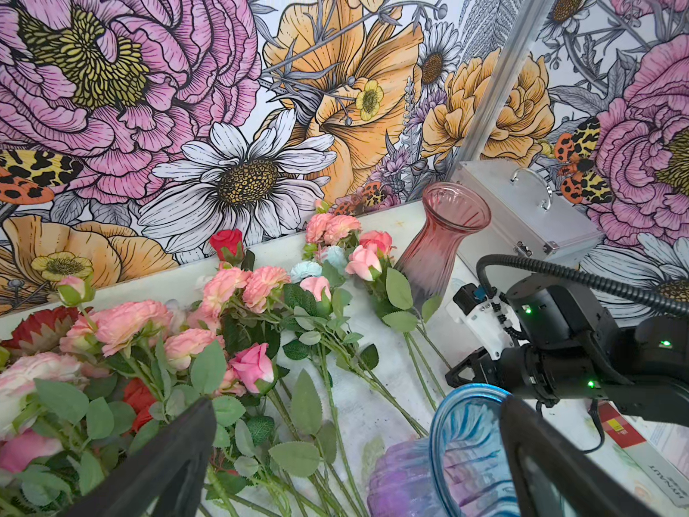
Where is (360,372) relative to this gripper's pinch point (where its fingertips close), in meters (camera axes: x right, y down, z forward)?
(0.017, 0.096, 0.302)

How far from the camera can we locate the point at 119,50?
1.066 feet

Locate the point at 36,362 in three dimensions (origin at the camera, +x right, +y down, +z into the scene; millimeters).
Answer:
(-294, 93, 298)

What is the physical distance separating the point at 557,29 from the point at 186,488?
0.804 m

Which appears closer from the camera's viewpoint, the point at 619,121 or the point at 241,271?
the point at 241,271

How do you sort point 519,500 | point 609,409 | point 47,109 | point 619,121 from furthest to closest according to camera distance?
1. point 619,121
2. point 609,409
3. point 47,109
4. point 519,500

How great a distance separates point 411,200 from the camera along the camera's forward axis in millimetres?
788

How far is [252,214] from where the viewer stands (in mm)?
558

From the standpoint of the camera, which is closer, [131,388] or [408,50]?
[131,388]

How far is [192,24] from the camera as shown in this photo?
0.339m

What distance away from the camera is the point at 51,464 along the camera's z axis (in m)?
0.311

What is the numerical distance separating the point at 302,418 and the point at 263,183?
36.2 cm

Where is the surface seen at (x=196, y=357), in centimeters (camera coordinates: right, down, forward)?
(-16.8, 10.5, 34.4)

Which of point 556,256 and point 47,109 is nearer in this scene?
point 47,109

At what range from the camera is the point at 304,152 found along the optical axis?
1.719 feet

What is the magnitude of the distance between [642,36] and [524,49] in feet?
0.647

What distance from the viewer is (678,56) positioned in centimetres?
41.1

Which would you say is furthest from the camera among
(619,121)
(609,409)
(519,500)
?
(619,121)

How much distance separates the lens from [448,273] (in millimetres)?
456

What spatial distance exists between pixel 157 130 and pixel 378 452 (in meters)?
0.489

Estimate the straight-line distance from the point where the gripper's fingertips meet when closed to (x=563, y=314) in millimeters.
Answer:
268

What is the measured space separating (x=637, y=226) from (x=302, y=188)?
639 millimetres

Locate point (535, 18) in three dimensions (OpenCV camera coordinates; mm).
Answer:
(386, -454, 550)

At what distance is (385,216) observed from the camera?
2.351 ft

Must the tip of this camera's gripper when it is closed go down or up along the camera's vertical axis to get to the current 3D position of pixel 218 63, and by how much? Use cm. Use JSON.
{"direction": "up", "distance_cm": 28.2}

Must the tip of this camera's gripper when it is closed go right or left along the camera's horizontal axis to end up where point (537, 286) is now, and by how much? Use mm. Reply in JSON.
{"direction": "right", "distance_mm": 193}

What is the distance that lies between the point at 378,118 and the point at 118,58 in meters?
0.393
